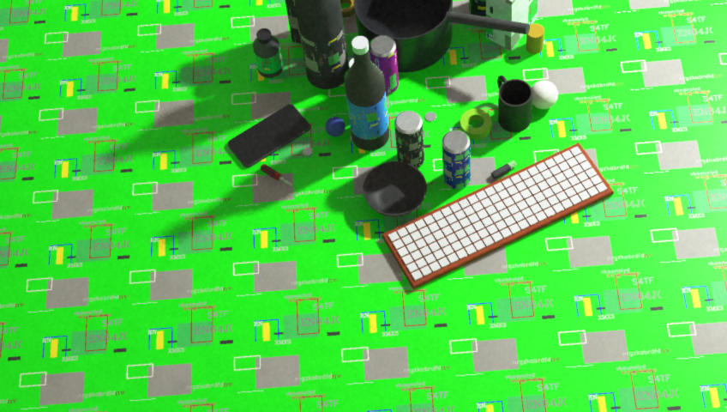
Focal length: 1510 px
Question: Find the distance between the screwdriver at pixel (274, 174) and the camera. Give it in feet.
Answer: I'd estimate 10 feet.

Question: What's the camera's distance to pixel (412, 6)? Give it in feet.
Answer: The camera is 10 feet from pixel (412, 6).

Question: What depth does the camera see the keyboard at pixel (496, 215) at? Give it in feet.
Answer: Roughly 9 feet from the viewpoint.

